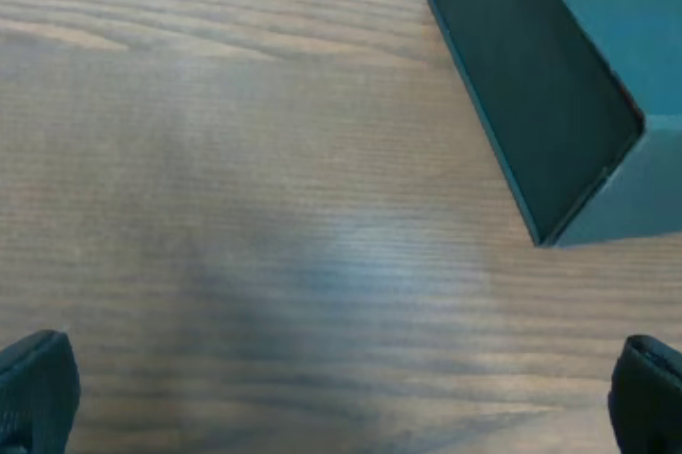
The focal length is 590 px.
[request] to point at the box located at (679, 33) how must the gripper move in left right and up down
Answer in centimetres.
[reply] right: 13.4; up: 1.6
[request] The box located at (679, 33) — how far ahead of the fingertips along the approach axis? Answer in centimetres.
[reply] 15.6
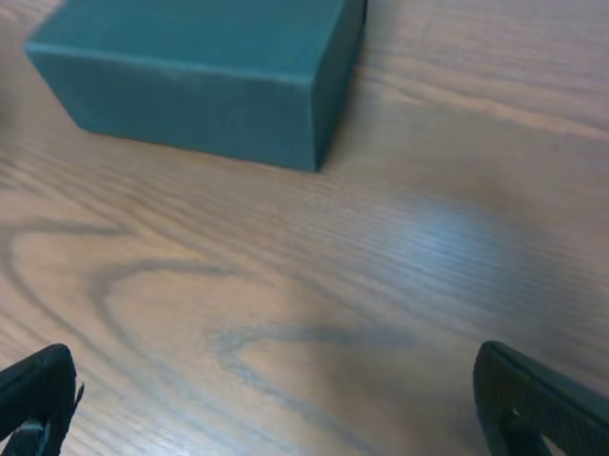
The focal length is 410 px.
[request] to point at the box located at (213, 76) how must the gripper move in left right and up down
Answer in centimetres.
[reply] left: 3.3; up: 5.1
[request] The box located at (213, 76) — how far ahead of the fingertips along the approach axis? Answer in centimetres.
[reply] 18.5
